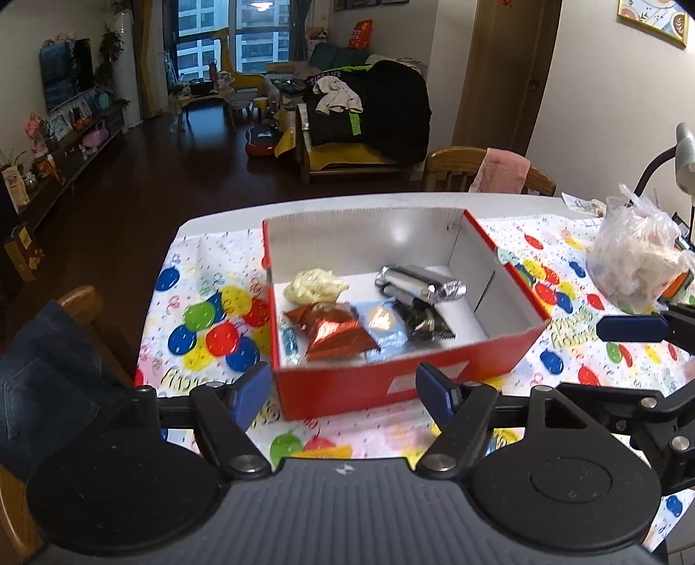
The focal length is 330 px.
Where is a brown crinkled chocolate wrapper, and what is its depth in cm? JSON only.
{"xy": [334, 332], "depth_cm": 33.7}
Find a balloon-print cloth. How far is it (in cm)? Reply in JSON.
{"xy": [206, 324], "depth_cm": 38.8}
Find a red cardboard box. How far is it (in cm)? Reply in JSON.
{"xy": [500, 318], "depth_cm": 37.4}
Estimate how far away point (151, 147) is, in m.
2.695
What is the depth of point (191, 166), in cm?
234.1
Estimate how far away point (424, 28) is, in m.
1.614
